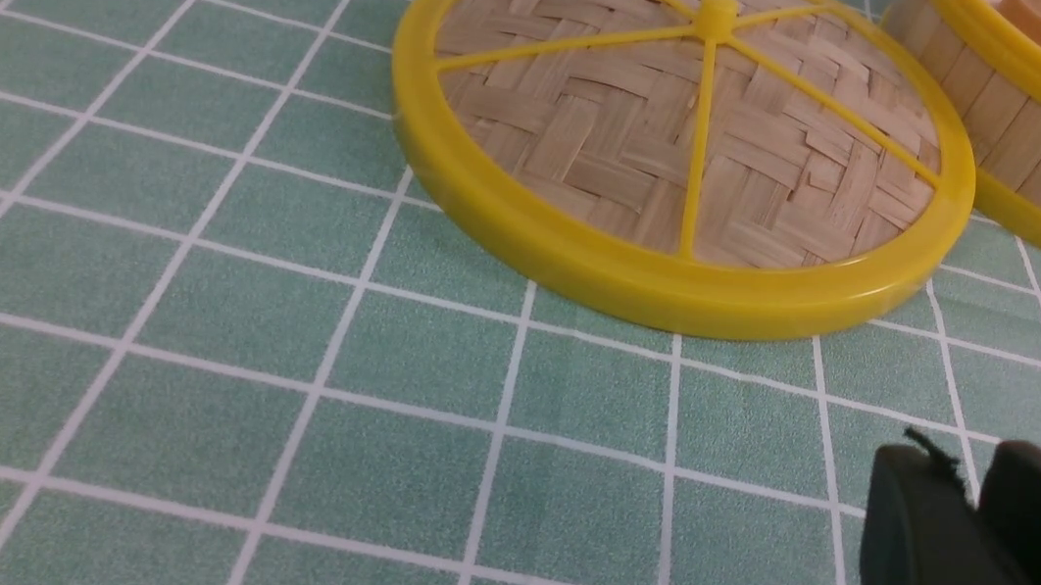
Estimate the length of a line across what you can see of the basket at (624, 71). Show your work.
True span ~ 20.5 cm
Opposite edges: (395, 44), (960, 232)
Apparent span = sqrt((960 - 395)**2 + (232 - 44)**2) = 595 px
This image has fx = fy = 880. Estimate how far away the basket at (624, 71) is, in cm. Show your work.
Distance from the camera = focal length * true span / apparent span = 880 * 20.5 / 595 = 30.3 cm
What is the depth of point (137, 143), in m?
0.27
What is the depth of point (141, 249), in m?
0.24
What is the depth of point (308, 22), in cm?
32.8
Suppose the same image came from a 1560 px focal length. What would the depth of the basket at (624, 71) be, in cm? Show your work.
Distance from the camera = focal length * true span / apparent span = 1560 * 20.5 / 595 = 53.7 cm
